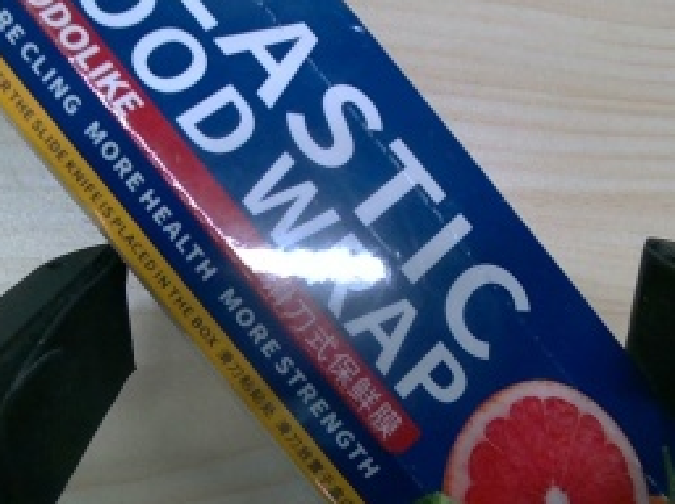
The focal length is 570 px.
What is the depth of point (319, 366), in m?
0.07
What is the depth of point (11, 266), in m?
0.12
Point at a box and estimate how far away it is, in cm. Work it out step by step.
Pixel: (287, 195)
Endpoints: (188, 329), (440, 124)
Size in pixels = sqrt((440 - 188)^2 + (329 - 124)^2) = 325 px
Actual size: about 4.7 cm
Distance from the camera = focal length * actual size / size in pixels = 570 * 4.7 / 325 = 8.2 cm
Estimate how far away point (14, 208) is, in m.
0.12
